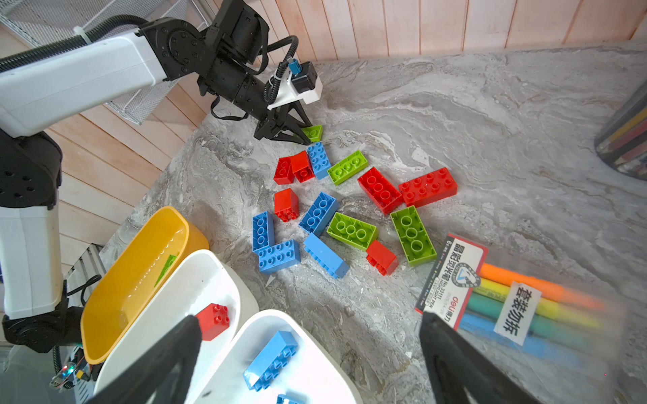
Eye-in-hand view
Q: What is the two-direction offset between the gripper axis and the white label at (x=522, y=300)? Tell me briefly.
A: The gripper should go 20.2 cm right and 8.7 cm down.
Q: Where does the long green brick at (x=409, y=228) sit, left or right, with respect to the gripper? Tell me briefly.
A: It's right for the long green brick at (x=409, y=228).
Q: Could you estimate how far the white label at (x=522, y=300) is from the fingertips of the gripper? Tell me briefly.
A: Around 23.5 cm, I'd say.
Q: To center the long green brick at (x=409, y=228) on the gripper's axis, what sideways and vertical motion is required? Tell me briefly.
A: Move 13.0 cm right and 7.1 cm down.
